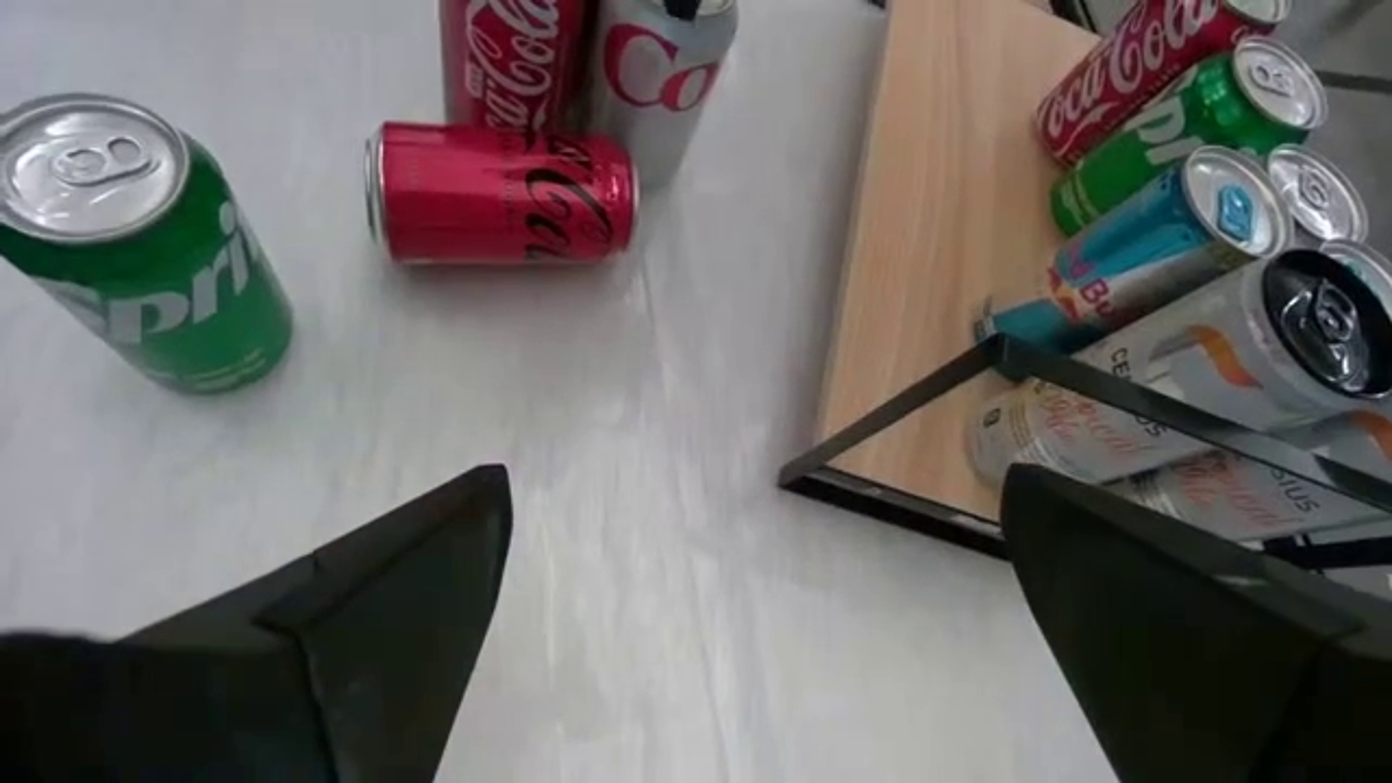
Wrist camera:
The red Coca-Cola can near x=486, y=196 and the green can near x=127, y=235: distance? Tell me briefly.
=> Looks like 14.0 centimeters.
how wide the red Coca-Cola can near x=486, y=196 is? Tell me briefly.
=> Approximately 6.1 centimeters.
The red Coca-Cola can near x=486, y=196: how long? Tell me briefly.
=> close to 12.0 centimeters
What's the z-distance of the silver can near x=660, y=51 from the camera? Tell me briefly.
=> I'd estimate 31.9 centimeters.
